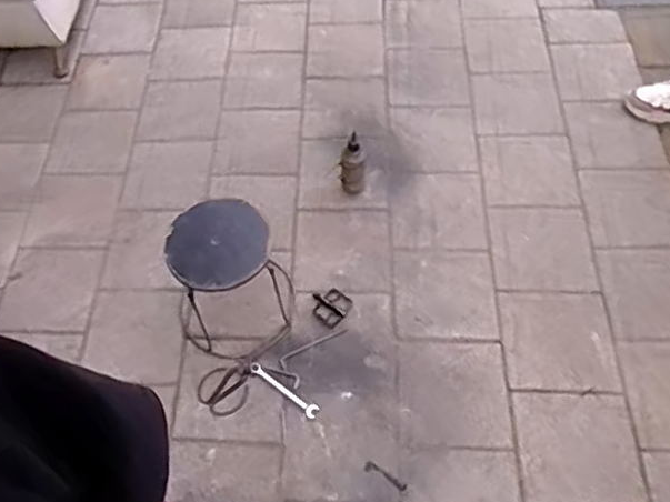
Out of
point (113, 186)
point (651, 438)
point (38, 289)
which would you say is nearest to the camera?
point (651, 438)

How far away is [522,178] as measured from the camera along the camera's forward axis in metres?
1.879

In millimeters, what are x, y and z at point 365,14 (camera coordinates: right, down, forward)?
(98, -779, 2260)

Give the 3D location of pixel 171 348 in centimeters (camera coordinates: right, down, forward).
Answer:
(-38.7, 22.9, 163.1)

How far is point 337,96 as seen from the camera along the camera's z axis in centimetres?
204.9

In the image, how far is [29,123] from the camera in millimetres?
1947

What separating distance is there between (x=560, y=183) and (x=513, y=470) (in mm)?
772

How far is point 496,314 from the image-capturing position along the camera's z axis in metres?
1.677

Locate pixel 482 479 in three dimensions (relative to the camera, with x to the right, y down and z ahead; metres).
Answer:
(0.302, 0.468, 1.477)

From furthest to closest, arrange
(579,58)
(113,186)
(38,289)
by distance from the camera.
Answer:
1. (579,58)
2. (113,186)
3. (38,289)

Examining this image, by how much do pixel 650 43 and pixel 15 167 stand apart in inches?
74.61

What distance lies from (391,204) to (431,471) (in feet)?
2.233

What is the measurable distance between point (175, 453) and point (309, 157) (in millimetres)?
869

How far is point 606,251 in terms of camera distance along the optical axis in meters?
1.774

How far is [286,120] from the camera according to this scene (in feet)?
6.578

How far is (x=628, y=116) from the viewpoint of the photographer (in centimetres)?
197.7

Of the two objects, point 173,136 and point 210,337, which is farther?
point 173,136

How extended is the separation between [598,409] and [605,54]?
43.03 inches

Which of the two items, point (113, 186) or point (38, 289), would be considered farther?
point (113, 186)

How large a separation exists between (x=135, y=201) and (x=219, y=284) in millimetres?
567

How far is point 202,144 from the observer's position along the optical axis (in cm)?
195.5

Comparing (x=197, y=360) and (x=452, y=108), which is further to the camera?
(x=452, y=108)

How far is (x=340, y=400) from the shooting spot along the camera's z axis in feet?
5.162
